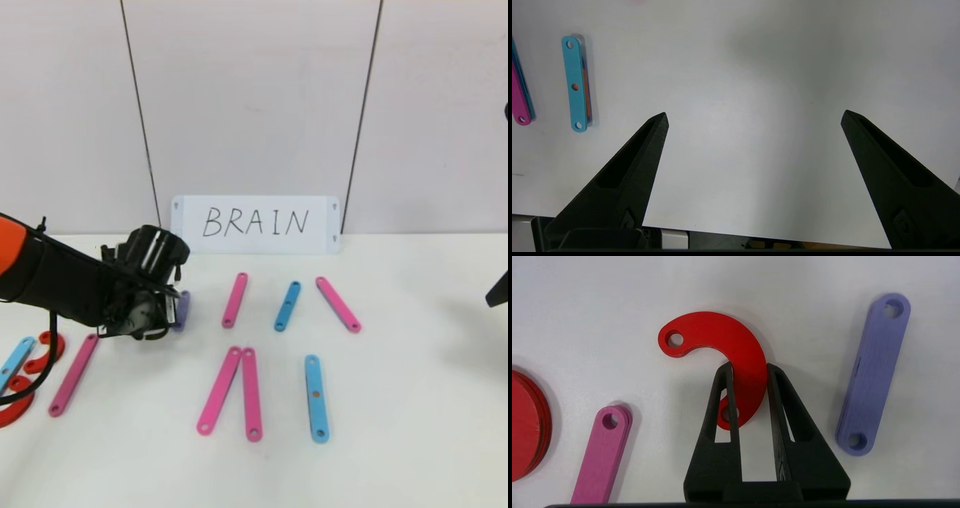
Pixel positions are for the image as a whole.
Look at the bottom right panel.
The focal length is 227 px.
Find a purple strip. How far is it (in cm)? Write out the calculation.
Location: (874, 375)
Opposite edges: (849, 454), (894, 292)
Size in the image = sqrt((894 - 849)^2 + (454 - 292)^2) = 168 px
True size ≈ 8.9 cm
Distance from the camera = focal length * true size / size in the image = 227 * 8.9 / 168 = 12.0 cm
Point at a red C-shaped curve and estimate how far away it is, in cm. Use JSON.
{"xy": [729, 340], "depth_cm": 11.7}
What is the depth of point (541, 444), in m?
0.130
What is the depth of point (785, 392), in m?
0.104
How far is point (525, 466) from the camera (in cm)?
12.8
